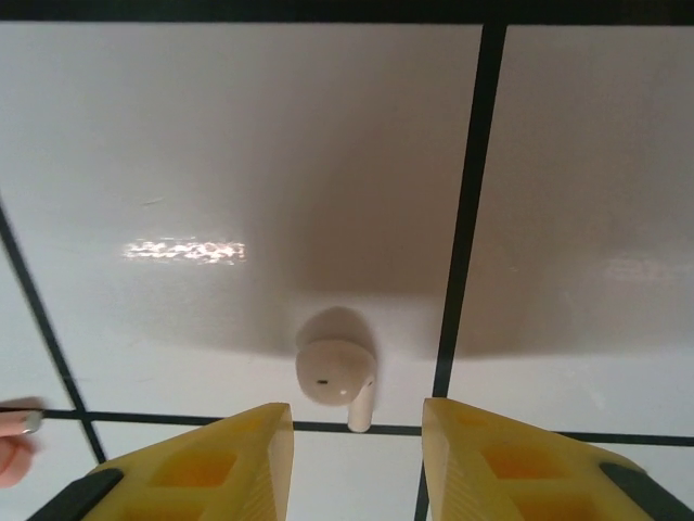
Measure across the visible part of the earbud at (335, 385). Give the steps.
Real size ≈ 1.8 cm
Edge pixels: (300, 385), (374, 385)
Size in the image = 374 − 300 = 74 px
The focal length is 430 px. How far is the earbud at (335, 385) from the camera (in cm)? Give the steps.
Distance from the camera = focal length × real size / size in the image = 430 × 1.8 / 74 = 10.5 cm
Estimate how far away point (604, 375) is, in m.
0.10
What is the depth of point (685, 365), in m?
0.10
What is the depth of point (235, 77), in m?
0.08
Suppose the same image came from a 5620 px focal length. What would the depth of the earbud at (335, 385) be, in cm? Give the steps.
Distance from the camera = focal length × real size / size in the image = 5620 × 1.8 / 74 = 136.7 cm
